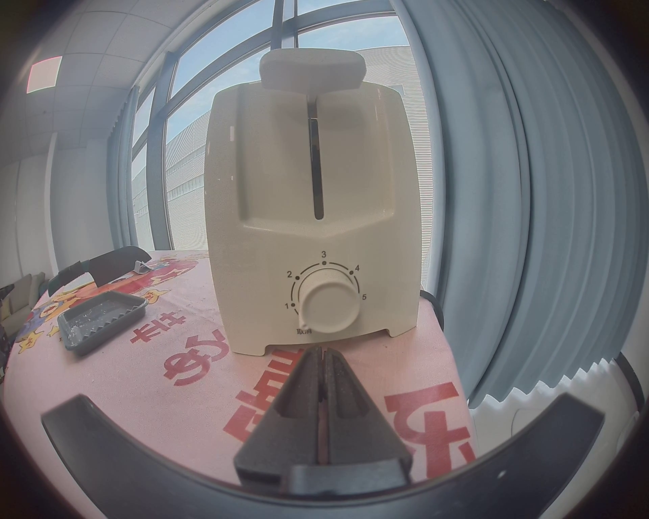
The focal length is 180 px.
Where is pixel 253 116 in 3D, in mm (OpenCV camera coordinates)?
(-36, -73, 71)

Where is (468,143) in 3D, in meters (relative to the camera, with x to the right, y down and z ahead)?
(0.364, -0.291, 0.313)

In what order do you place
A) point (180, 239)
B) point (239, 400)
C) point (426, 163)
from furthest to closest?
point (180, 239) → point (426, 163) → point (239, 400)

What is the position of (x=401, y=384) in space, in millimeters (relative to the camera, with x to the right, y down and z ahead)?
(39, 63, 72)

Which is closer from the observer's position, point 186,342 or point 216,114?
point 216,114

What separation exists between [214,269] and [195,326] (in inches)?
3.37

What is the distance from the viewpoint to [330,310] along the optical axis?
0.082 meters

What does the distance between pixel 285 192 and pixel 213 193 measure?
0.037m

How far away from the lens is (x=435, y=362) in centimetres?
8.1

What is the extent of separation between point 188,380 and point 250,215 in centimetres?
10.2

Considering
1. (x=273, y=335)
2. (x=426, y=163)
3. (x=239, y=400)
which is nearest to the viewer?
(x=239, y=400)

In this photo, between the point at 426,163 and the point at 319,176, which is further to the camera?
the point at 426,163

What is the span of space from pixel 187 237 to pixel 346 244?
160.0 centimetres

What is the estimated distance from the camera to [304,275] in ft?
0.287

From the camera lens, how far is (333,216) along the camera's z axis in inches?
3.48

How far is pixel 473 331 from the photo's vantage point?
15.80 inches

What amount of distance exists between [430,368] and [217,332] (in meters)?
0.149

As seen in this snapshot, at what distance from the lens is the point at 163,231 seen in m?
1.266

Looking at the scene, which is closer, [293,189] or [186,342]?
[293,189]

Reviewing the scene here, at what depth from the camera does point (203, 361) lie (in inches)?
3.52

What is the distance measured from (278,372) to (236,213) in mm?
88

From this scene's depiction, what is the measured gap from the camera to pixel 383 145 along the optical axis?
0.273 ft

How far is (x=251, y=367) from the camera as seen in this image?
8.9cm
